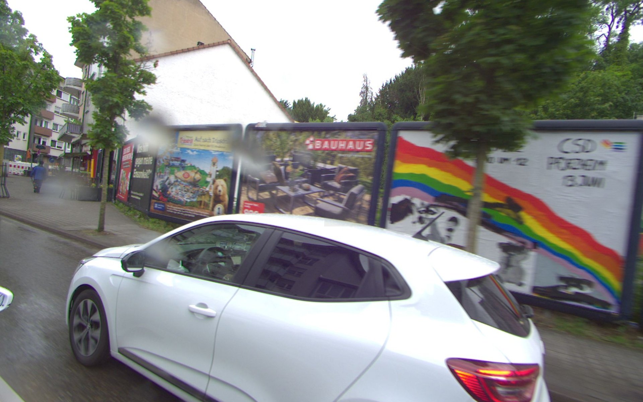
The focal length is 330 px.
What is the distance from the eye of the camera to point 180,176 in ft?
32.4

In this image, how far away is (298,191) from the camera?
299 inches

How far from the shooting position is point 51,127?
5863 cm

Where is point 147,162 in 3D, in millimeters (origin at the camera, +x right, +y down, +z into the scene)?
(-6283, -1628, 11825)

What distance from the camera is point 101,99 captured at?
792cm

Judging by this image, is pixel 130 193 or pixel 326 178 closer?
pixel 326 178

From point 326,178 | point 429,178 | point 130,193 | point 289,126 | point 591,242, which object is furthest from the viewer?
point 130,193

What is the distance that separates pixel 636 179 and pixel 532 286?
2.04 meters

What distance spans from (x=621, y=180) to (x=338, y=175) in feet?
15.1

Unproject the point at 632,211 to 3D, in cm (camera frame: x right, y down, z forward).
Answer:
(443, 2, 473)

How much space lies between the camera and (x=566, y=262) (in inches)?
199

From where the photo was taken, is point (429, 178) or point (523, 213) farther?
point (429, 178)

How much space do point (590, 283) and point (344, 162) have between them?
4582 millimetres

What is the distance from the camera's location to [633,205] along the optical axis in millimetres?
4724

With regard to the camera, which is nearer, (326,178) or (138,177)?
(326,178)

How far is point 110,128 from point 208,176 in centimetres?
258

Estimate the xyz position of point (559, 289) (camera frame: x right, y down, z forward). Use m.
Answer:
(3.63, 1.17, 5.08)

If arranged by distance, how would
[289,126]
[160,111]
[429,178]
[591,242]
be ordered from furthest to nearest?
[160,111] → [289,126] → [429,178] → [591,242]

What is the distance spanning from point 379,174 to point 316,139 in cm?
172

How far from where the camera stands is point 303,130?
759 cm

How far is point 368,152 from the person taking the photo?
22.2 feet

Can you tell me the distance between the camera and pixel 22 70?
14.1 meters

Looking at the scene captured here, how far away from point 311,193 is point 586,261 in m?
4.99
